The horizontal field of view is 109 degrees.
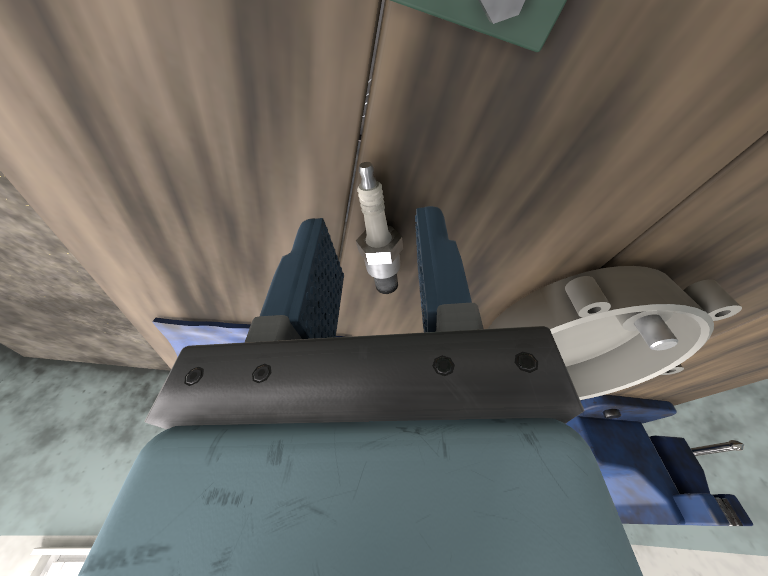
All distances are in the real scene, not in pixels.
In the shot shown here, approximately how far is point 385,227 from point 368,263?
2.0 centimetres

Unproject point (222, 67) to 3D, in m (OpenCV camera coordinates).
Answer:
(-0.057, -0.077, 0.097)

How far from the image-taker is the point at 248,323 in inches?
8.91

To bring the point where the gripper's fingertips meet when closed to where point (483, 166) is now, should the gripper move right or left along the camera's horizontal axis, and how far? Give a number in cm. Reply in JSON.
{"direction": "right", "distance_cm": 4.8}

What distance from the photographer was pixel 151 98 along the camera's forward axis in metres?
0.10

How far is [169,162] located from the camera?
0.404 feet

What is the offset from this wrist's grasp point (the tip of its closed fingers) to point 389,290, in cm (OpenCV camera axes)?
(0.7, 2.1, 3.5)

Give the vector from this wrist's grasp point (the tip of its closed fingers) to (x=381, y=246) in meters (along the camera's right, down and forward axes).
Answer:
(0.003, -0.001, 0.008)

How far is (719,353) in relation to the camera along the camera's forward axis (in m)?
0.26

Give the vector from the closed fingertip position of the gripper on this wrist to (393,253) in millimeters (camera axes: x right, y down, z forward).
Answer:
(9, 2, 9)

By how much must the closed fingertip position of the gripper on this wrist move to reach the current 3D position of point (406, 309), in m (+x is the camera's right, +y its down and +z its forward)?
(0.021, 0.036, 0.079)

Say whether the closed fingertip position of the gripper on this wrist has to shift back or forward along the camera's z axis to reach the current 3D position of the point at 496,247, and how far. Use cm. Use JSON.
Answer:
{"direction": "forward", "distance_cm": 3.0}

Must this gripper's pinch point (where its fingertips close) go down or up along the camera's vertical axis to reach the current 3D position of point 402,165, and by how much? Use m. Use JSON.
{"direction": "up", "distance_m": 0.035}

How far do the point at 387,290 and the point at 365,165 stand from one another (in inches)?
2.91

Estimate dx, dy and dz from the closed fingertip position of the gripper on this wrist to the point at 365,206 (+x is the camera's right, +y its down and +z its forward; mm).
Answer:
(-4, -16, -7)

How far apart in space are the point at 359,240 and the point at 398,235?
20mm

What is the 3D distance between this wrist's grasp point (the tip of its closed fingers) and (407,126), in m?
0.05

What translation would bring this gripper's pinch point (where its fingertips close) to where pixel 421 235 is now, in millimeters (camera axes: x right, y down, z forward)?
(18, 0, -28)

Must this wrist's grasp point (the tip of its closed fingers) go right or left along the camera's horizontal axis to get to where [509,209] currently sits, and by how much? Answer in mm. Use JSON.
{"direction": "right", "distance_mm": 68}

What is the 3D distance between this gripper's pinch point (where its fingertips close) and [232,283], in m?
0.12
